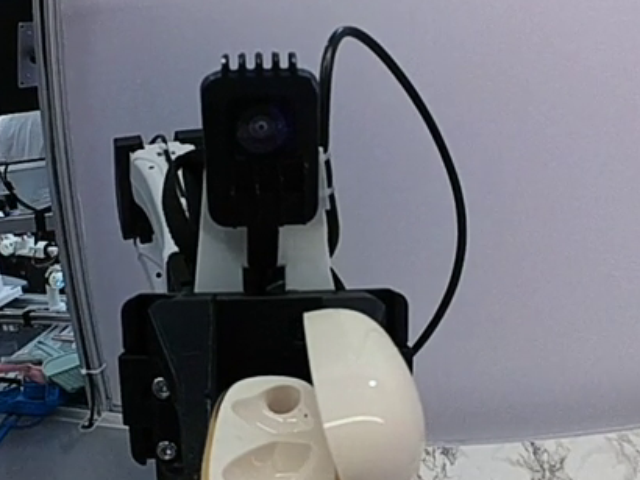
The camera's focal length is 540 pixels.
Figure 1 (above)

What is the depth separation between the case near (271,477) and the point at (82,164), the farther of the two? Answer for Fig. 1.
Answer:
24.2 inches
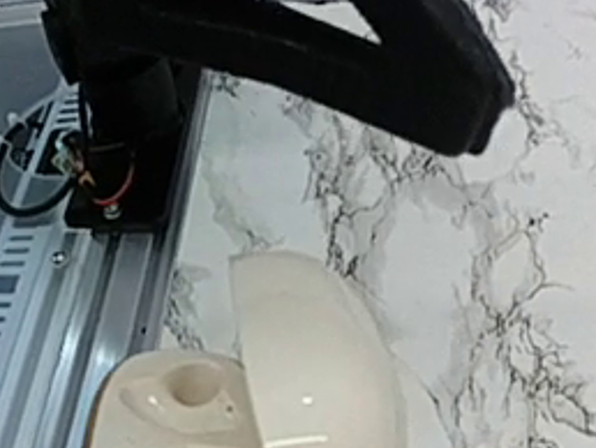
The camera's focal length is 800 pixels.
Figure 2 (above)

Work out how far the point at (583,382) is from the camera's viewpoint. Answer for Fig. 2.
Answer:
15.5 inches
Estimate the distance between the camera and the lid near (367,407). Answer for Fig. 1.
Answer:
3.1 inches
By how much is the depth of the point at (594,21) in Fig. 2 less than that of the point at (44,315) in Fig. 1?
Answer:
21.4 inches
